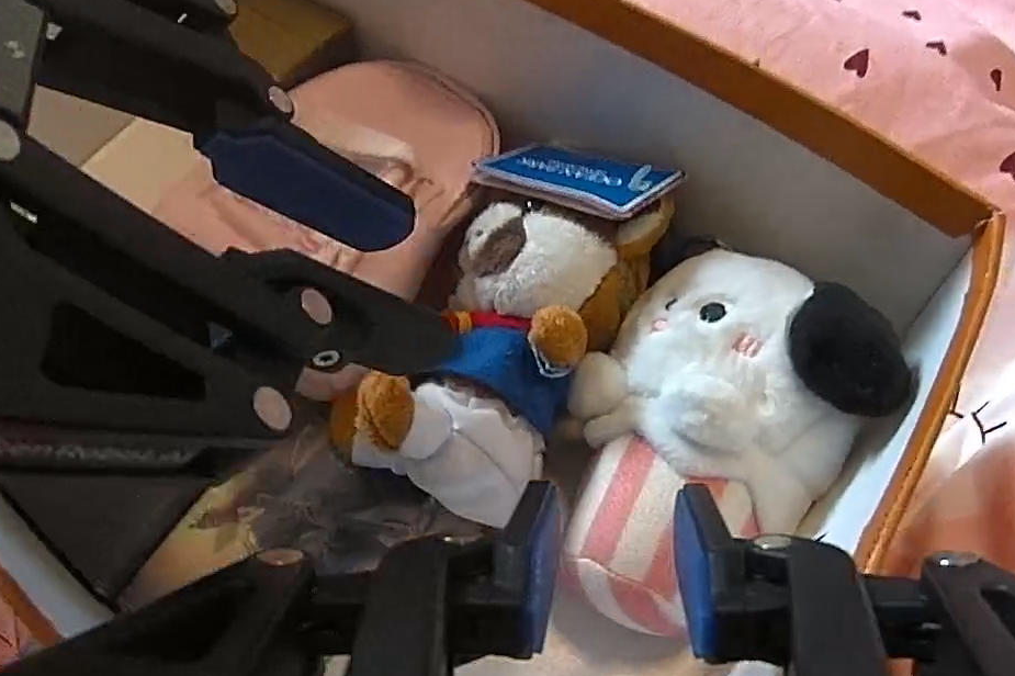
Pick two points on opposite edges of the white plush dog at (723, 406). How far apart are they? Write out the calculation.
True size ≈ 10.2 cm
Edge pixels: (573, 572), (834, 285)
Size in pixels = √((834 − 573)² + (572 − 285)²) = 388 px
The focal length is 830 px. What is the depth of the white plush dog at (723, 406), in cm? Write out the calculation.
Distance = focal length × true size ÷ size in pixels = 830 × 10.2 ÷ 388 = 21.8 cm
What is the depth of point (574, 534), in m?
0.21
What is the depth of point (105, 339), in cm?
8.6
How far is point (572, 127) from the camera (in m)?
0.27
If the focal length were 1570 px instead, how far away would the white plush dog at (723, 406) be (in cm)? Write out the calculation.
Distance = focal length × true size ÷ size in pixels = 1570 × 10.2 ÷ 388 = 41.3 cm
